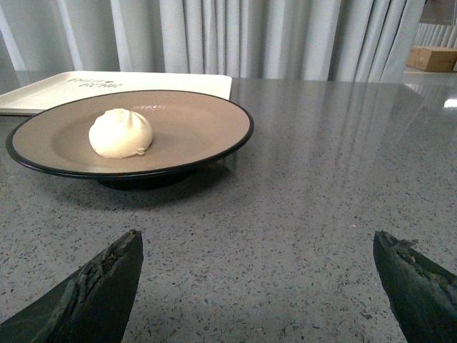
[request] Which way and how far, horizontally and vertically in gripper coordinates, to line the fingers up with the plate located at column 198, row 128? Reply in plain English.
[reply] The alignment correction needed for the plate located at column 198, row 128 in the gripper's frame is 4.3 cm to the left and 4.8 cm down.
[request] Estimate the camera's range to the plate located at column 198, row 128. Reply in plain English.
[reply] The estimated depth of the plate located at column 198, row 128 from the camera is 32.7 cm.
